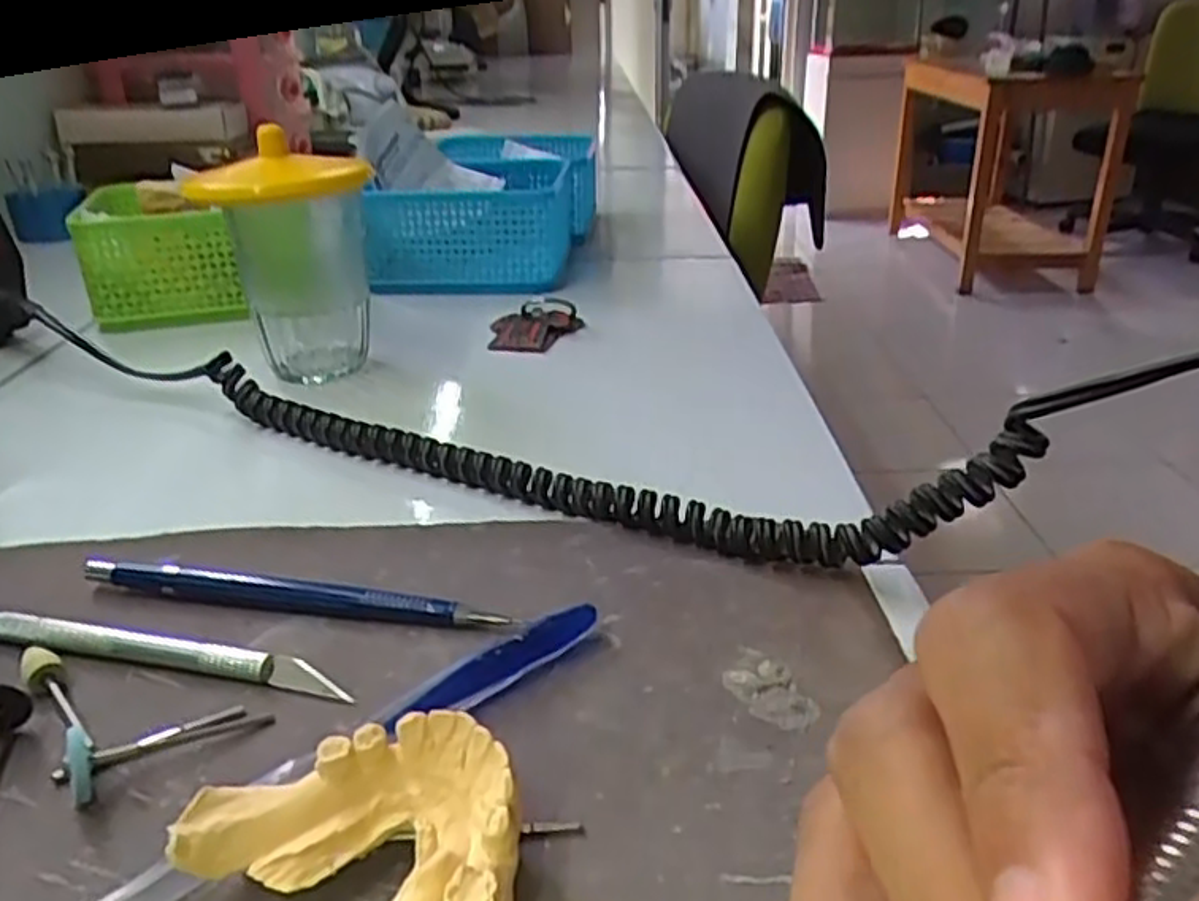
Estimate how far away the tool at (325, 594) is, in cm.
28.5
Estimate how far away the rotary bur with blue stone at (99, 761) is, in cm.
23.0
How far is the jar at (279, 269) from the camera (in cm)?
46.3
